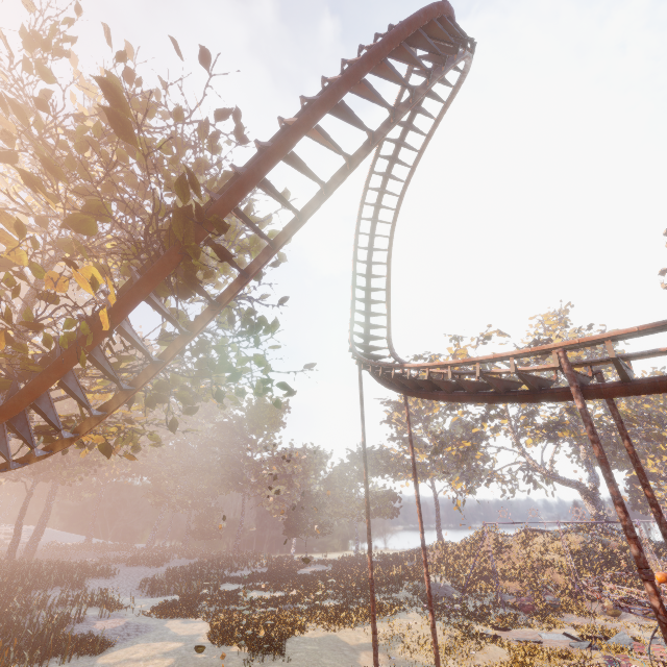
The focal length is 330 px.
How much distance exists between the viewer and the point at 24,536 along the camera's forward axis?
71.4 m

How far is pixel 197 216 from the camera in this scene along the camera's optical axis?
6.18 metres

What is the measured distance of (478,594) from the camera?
30.9 metres

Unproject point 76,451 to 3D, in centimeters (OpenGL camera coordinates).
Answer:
(-3101, -1428, -4025)

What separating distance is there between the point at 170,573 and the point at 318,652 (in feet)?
103

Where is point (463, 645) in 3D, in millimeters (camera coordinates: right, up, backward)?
(6827, -16423, -17547)

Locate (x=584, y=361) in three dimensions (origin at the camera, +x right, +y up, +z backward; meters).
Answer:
(6.49, -0.71, -8.63)

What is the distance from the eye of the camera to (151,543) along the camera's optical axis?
2623 inches

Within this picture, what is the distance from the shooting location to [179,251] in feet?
23.0

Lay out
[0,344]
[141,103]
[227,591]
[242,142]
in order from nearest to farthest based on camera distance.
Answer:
[0,344] < [141,103] < [242,142] < [227,591]

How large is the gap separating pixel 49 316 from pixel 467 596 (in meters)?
38.6

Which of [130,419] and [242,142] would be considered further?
[130,419]

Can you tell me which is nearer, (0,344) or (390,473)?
(0,344)

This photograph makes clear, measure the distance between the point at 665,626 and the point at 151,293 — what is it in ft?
35.3

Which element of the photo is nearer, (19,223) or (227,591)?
(19,223)

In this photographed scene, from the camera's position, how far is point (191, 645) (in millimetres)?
16938

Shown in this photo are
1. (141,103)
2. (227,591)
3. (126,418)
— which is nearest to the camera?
(141,103)

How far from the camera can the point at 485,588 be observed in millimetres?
32438

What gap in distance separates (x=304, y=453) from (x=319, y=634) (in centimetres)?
5395

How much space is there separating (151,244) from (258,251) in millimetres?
6695

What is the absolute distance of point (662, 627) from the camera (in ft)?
16.5

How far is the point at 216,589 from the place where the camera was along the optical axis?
30.4 meters

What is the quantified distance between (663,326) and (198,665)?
20.7 m
